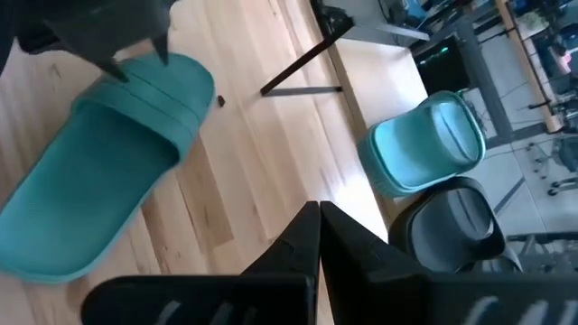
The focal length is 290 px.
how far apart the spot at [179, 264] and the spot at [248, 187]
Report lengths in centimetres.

12.6

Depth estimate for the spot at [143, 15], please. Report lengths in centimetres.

17.9

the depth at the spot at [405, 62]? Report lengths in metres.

0.445

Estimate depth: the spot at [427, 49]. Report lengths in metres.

2.785

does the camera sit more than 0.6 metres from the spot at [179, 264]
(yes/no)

no

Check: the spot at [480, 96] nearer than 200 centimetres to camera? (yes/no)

no

